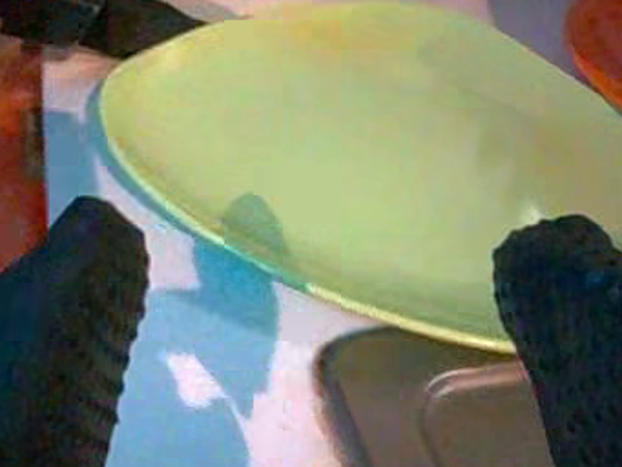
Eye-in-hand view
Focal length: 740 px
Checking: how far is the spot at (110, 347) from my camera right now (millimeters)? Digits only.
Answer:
83
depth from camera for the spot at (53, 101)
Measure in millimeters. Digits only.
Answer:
286
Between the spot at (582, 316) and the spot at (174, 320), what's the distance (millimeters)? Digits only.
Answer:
152
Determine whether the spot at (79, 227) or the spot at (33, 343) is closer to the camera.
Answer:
spot at (33, 343)
